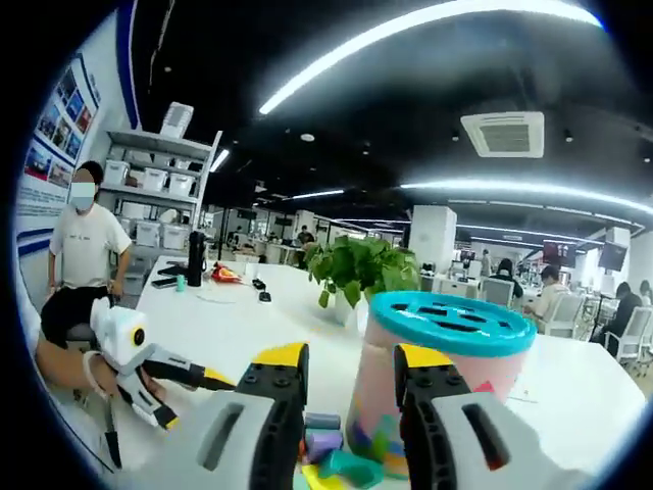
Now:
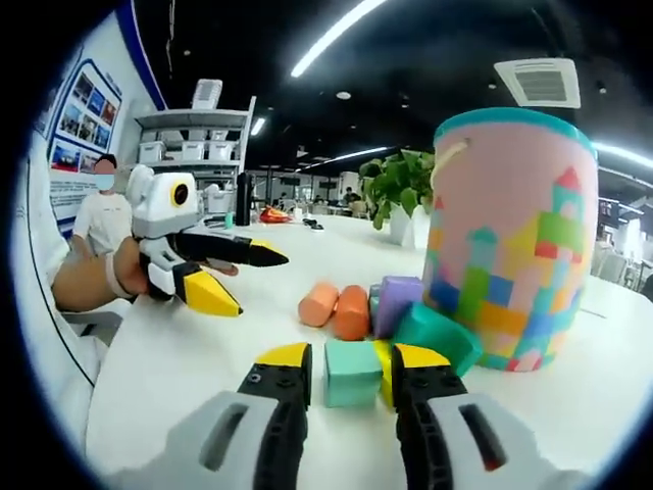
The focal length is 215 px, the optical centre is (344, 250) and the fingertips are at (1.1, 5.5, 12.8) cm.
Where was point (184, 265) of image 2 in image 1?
[162, 410]
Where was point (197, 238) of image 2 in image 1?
[157, 364]
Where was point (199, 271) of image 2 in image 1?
[174, 417]
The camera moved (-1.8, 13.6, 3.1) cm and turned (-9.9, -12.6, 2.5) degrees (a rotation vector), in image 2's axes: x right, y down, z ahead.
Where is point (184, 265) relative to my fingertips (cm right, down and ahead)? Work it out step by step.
Match in image 1: (162, 410)
Lens distortion: too large to triangulate
Depth by eye ≈ 13.6 cm
Right of the camera ≈ -12.8 cm
Down from the camera ≈ 1.3 cm
From the fingertips = (right, down, depth) - fingertips = (-12.8, 1.3, 13.6) - (1.1, 5.5, 12.8) = (-13.9, -4.2, 0.8) cm
Is that point where the fingertips would close? no
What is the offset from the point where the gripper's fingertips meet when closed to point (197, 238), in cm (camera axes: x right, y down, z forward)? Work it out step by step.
Match in image 1: (157, 364)
Lens distortion: too large to triangulate
Depth by eye ≈ 20.3 cm
Right of the camera ≈ -16.8 cm
Down from the camera ≈ -1.3 cm
From the fingertips = (right, down, depth) - fingertips = (-16.8, -1.3, 20.3) - (1.1, 5.5, 12.8) = (-17.9, -6.8, 7.5) cm
Is that point where the fingertips would close? no
